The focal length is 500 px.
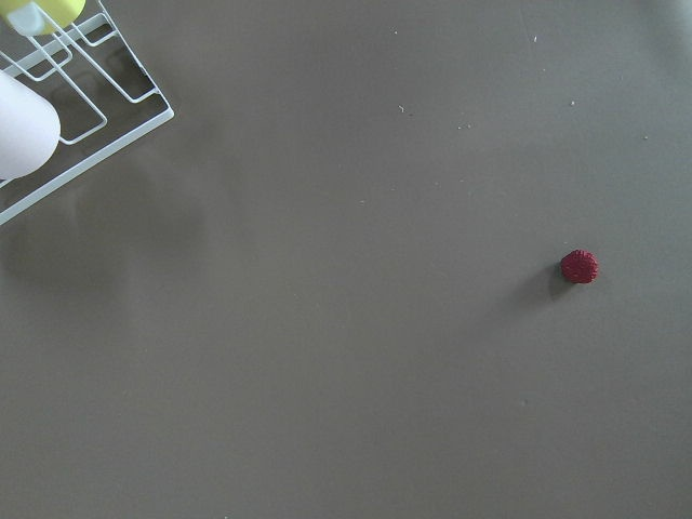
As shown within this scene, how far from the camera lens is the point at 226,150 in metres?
0.489

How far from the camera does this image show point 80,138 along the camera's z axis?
480mm

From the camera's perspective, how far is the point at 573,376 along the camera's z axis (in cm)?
45.5

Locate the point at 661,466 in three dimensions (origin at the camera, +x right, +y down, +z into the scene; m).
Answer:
(0.278, 0.181, 0.442)

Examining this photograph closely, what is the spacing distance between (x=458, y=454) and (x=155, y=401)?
26.8 centimetres

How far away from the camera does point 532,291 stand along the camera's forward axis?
470 millimetres

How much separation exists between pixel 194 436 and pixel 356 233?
0.756ft

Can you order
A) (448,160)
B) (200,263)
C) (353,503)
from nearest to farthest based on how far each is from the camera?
1. (353,503)
2. (200,263)
3. (448,160)

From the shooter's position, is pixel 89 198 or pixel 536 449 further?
pixel 89 198

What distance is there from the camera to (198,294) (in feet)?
1.505

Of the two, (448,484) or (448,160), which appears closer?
(448,484)

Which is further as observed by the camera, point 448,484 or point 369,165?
point 369,165

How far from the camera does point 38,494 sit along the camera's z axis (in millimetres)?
419

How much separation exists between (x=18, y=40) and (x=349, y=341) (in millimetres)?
446

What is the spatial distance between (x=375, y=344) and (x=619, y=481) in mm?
243

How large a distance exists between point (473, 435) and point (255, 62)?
1.359ft

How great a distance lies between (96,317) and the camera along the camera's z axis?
45.1 centimetres

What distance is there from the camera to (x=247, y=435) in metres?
0.435

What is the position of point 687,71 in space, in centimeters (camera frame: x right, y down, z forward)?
(35.8, -20.1, 52.5)

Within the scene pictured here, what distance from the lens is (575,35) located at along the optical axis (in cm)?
52.9

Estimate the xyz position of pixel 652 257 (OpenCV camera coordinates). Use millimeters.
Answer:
(293, -4, 481)

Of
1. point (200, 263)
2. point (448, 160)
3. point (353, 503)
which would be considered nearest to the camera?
point (353, 503)

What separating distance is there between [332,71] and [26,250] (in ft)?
1.108
